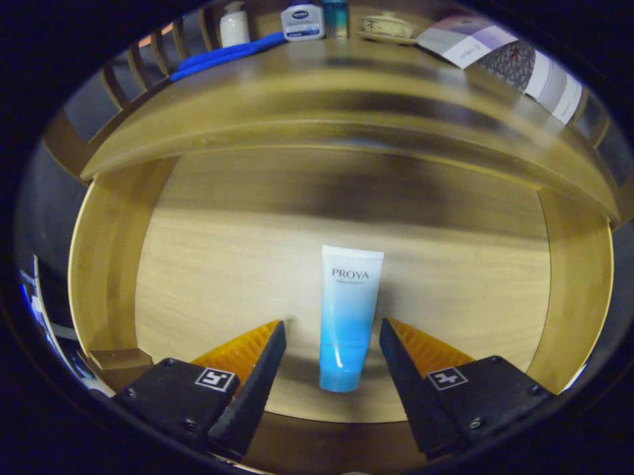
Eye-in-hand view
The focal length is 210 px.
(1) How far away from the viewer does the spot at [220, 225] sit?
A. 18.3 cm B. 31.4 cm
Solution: A
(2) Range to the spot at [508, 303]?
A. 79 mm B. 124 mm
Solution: B
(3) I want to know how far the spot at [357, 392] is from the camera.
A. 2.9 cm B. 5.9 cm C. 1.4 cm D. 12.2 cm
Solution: D
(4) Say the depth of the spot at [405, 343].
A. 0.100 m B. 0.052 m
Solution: A
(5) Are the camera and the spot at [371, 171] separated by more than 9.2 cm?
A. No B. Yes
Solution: B
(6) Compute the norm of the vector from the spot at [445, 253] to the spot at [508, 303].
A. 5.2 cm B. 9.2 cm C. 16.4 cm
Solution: B
